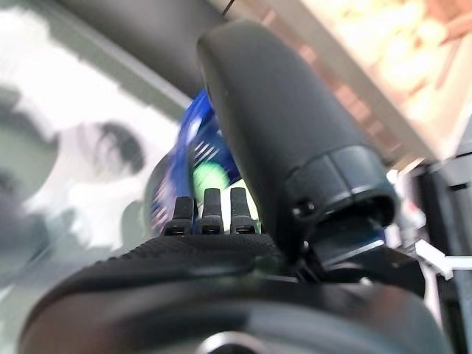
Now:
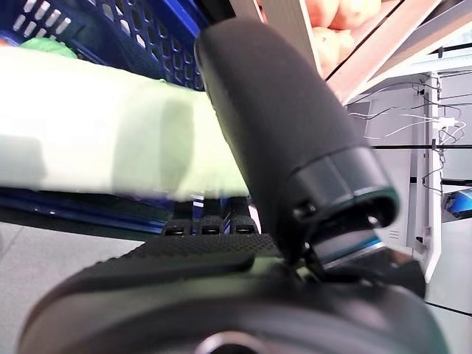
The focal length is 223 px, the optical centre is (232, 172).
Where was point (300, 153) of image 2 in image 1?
on the gripper
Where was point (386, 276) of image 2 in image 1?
on the gripper
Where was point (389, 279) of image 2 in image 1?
on the gripper
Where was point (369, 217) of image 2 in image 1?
on the gripper
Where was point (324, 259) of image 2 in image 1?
on the gripper
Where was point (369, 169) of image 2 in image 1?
on the gripper
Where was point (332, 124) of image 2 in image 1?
on the gripper
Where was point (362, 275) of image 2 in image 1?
on the gripper
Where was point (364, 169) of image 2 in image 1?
on the gripper
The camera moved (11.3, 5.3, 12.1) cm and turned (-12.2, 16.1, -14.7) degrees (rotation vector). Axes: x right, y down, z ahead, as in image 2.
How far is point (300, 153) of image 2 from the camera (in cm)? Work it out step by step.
Same point in image 1: it moves with the camera, so can't triangulate
Depth by eye ≈ 5.5 cm
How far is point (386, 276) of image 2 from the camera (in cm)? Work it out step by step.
Same point in image 1: it moves with the camera, so can't triangulate
Depth by eye ≈ 5.5 cm
